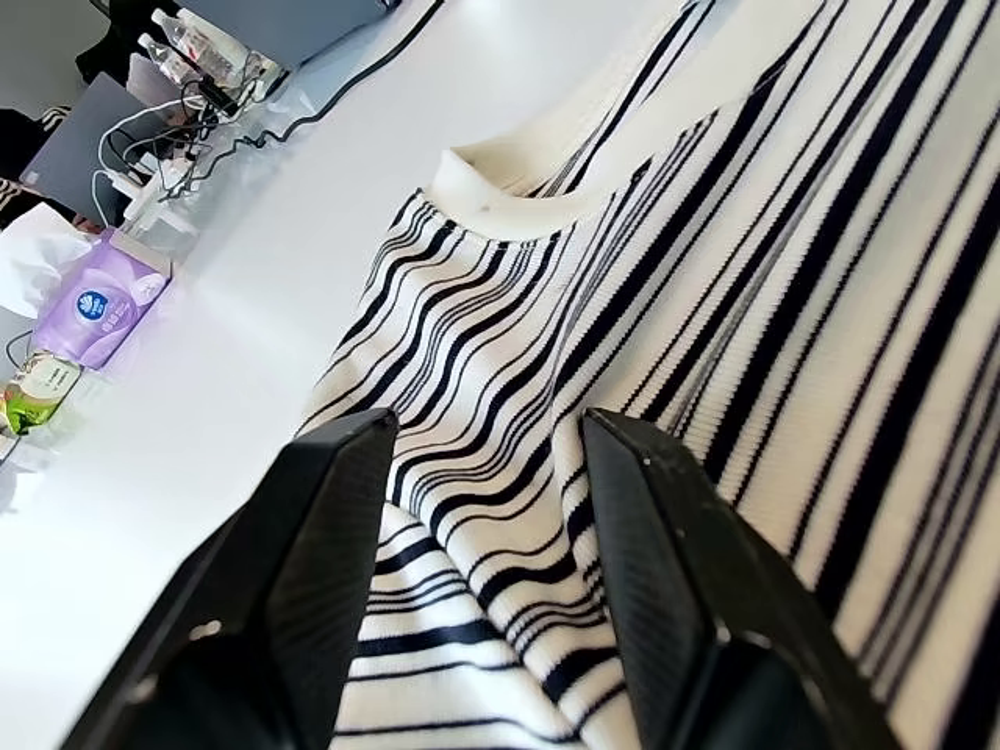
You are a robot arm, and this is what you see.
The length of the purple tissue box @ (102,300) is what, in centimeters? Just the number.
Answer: 14.6
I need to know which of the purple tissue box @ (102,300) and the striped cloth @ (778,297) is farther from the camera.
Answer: purple tissue box
